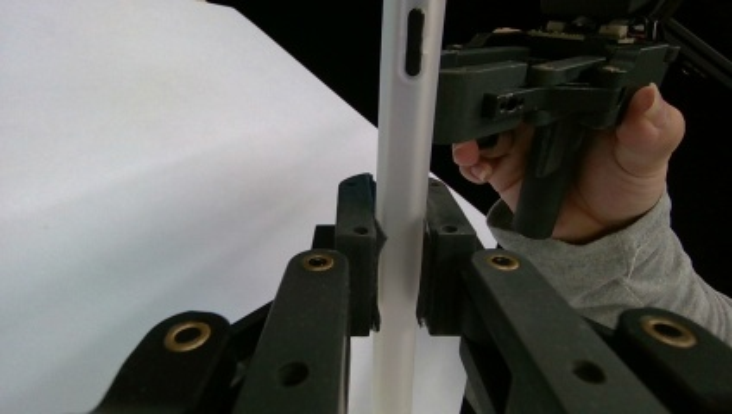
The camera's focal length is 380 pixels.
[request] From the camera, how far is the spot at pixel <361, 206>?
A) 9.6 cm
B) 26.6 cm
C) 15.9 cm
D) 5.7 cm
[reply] A) 9.6 cm
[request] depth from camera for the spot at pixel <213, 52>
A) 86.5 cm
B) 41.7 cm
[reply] B) 41.7 cm
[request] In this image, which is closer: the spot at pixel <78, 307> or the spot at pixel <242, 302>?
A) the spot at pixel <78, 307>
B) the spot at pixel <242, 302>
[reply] A) the spot at pixel <78, 307>
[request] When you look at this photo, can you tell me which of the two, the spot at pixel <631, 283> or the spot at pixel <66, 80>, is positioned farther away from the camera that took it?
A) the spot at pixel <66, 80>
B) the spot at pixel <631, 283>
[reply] A) the spot at pixel <66, 80>
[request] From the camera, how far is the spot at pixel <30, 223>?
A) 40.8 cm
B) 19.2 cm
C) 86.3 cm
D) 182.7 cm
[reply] B) 19.2 cm
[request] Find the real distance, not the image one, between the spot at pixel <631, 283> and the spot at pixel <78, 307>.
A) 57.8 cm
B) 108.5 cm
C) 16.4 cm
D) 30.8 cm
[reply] D) 30.8 cm
